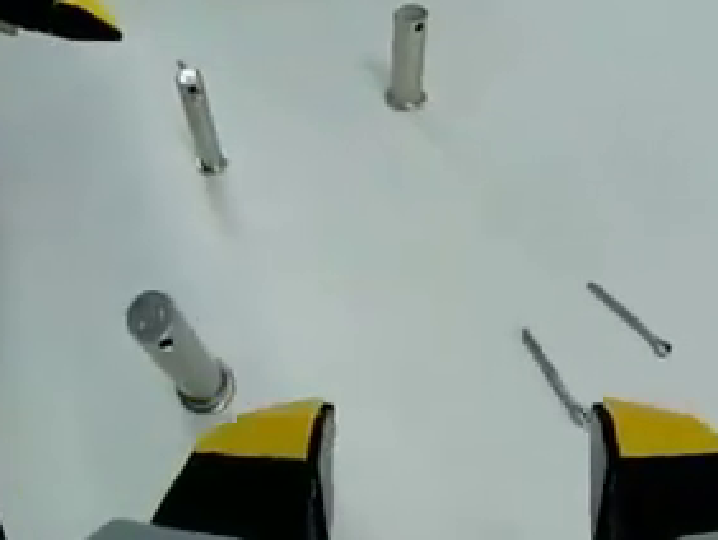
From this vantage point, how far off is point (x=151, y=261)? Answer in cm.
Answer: 26.5 cm from the camera.
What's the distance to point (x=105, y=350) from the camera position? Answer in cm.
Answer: Maybe 23.6 cm.
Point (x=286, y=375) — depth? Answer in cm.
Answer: 22.9 cm.
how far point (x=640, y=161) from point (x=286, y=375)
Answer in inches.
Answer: Somewhere around 9.4 in.
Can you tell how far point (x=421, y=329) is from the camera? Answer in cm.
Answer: 24.0 cm from the camera.
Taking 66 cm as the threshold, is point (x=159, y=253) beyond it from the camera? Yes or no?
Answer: no
